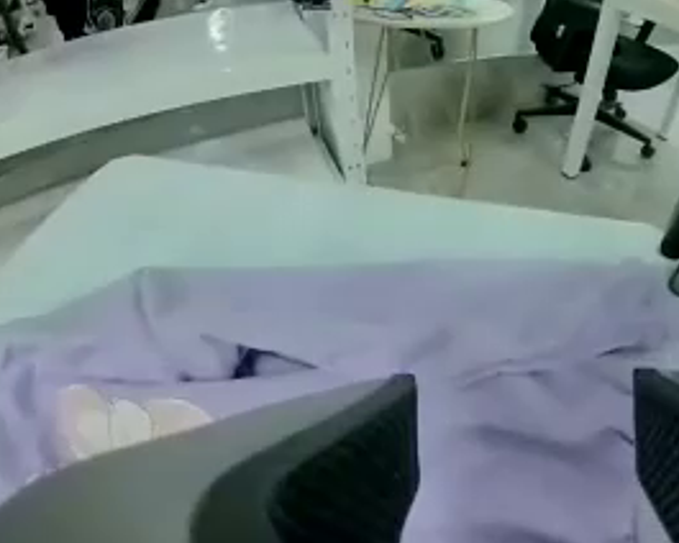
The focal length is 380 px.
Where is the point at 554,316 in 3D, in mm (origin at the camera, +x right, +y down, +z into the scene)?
(139, 36, 234)

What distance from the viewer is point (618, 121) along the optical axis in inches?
50.60

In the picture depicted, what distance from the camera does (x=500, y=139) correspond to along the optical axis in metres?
1.488

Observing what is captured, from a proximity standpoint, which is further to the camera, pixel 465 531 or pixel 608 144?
pixel 608 144

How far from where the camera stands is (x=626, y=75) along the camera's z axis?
3.214 feet

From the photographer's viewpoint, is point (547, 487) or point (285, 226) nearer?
point (547, 487)

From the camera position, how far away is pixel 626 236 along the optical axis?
264 mm

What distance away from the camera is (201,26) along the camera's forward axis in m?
0.971

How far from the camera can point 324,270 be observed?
305 millimetres

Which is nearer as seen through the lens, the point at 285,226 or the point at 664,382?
the point at 664,382

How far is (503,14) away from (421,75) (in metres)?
0.709

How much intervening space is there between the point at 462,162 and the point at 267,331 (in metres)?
1.354

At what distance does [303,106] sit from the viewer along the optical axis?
1.429 metres

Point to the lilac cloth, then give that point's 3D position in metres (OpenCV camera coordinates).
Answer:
[521, 413], at (0.092, 0.082, 0.195)

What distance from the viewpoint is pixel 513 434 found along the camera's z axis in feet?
0.625

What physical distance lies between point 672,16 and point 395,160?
110.2 centimetres

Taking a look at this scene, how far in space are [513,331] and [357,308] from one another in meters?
0.105

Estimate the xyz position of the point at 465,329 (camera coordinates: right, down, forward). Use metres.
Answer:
(0.077, 0.039, 0.241)
